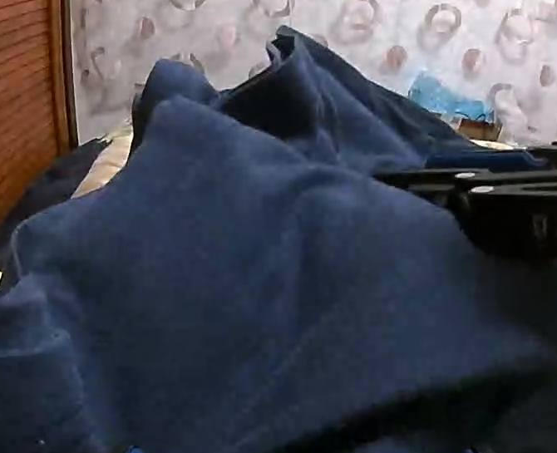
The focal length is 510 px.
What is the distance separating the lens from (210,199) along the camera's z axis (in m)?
0.128

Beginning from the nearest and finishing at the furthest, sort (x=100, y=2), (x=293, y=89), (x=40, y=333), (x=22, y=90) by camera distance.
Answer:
(x=40, y=333), (x=293, y=89), (x=22, y=90), (x=100, y=2)

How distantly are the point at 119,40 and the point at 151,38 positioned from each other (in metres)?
0.130

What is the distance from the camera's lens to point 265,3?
1.765m

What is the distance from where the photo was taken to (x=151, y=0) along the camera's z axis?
5.784 feet

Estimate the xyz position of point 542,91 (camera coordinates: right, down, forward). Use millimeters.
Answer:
(1016, -579, 1804)

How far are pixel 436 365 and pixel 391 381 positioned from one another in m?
0.012

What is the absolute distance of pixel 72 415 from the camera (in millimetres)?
92

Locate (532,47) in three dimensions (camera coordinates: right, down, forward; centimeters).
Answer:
(95.0, -73.5, 174.4)

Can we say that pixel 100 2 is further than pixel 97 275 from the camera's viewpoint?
Yes

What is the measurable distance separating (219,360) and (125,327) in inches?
0.88

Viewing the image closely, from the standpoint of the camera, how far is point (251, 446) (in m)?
0.095

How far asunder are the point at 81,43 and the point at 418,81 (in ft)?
4.241

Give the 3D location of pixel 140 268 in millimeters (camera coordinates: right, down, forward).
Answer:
(-31, 9, 115)

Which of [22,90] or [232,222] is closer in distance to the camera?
[232,222]

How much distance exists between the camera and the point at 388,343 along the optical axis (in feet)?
0.356

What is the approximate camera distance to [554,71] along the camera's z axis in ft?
5.785

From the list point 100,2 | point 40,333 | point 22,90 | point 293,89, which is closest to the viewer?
point 40,333

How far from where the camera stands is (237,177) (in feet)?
0.437

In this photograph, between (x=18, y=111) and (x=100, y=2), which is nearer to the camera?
(x=18, y=111)

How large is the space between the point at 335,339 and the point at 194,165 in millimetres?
58

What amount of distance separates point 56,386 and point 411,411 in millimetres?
74

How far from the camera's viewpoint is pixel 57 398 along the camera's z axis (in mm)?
91
